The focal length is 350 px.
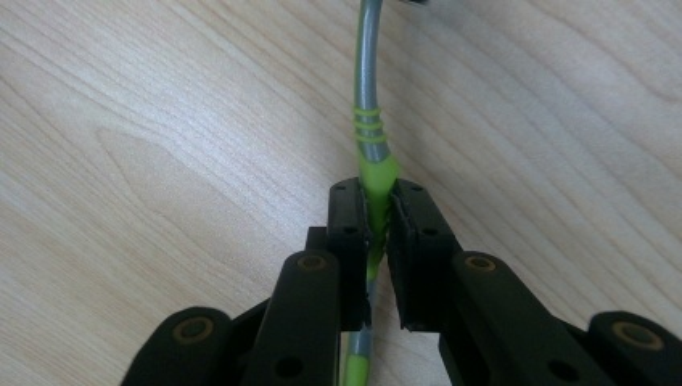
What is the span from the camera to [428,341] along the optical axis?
13.4 centimetres

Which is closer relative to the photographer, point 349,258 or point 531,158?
point 349,258

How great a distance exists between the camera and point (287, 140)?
0.122 metres

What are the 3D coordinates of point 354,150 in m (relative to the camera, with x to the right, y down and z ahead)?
(0.005, -0.015, 0.117)

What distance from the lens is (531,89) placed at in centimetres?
11.4

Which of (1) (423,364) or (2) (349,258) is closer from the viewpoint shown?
(2) (349,258)

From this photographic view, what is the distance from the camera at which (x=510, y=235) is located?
0.407 feet

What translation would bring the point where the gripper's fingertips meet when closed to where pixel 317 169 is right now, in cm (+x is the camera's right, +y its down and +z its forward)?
(-1.7, -1.7, 1.1)

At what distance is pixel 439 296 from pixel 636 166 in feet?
0.300

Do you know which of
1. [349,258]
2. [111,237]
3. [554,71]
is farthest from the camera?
[111,237]

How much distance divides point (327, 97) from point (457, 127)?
0.148 feet

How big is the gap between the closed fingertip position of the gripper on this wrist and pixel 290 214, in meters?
0.031

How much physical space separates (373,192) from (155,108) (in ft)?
0.275

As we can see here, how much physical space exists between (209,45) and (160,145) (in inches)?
1.55

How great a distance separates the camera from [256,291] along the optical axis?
0.134m

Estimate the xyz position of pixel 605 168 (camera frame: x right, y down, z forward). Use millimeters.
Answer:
(90, -9, 117)

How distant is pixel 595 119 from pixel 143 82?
0.504 feet

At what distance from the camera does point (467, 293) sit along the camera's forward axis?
2.57 inches

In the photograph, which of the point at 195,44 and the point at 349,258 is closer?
the point at 349,258

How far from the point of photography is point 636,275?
0.407 ft

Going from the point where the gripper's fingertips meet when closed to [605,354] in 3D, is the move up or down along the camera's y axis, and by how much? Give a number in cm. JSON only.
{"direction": "down", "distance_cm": 1.8}

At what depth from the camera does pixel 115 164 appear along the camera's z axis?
0.127m

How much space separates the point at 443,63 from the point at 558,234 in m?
0.072

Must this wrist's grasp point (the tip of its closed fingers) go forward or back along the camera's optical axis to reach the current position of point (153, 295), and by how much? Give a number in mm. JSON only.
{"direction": "forward", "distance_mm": 25}

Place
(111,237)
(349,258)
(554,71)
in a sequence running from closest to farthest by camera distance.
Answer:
(349,258) → (554,71) → (111,237)

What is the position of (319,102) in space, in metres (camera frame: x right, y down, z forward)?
(-0.007, -0.031, 0.119)

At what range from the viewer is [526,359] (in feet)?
0.163
